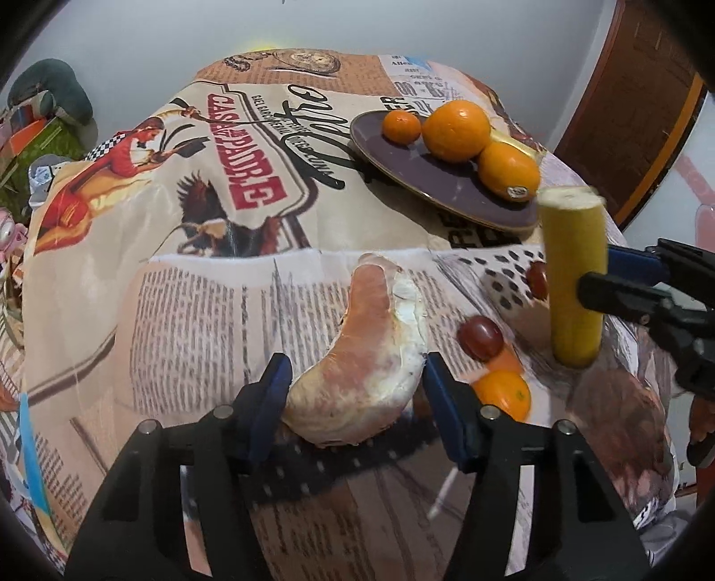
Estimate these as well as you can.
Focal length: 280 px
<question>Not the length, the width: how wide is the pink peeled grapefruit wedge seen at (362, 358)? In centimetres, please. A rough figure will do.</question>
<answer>Roughly 4 centimetres</answer>
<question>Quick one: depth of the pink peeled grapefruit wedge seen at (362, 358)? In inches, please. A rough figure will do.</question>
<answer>Roughly 4 inches</answer>
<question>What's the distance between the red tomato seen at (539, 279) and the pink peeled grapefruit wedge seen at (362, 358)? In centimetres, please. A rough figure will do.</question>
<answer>Roughly 15 centimetres</answer>
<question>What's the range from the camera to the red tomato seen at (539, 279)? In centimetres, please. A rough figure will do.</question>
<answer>Roughly 17 centimetres</answer>
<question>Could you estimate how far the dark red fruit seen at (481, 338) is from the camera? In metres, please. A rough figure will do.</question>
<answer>Roughly 0.13 metres</answer>
